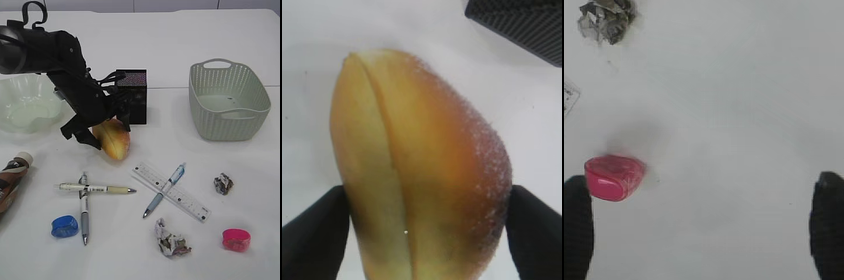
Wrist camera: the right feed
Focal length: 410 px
Question: side-to-side offset of the pink pencil sharpener at (613,176) from fingertips
I need it in cm.
Answer: 5.7 centimeters left

Question: How much further along its pointing direction must the tool tip go to reach the level of the pink pencil sharpener at (613,176), in cm?
Answer: About 13.9 centimeters

